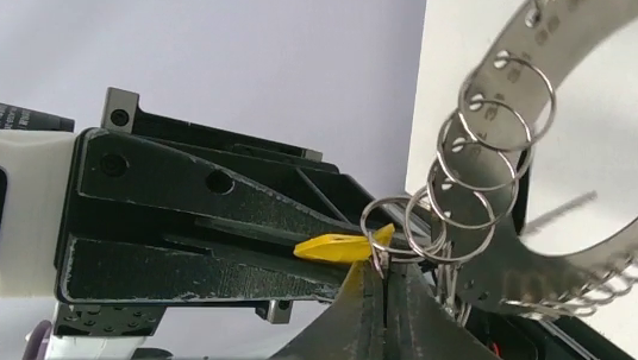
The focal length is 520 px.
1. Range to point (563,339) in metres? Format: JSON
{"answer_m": 0.421}
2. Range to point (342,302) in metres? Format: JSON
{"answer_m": 0.105}
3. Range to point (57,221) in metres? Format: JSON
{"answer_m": 0.187}
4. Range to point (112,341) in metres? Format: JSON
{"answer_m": 0.364}
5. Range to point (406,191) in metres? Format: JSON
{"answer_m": 0.814}
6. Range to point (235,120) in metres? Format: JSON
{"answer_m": 0.732}
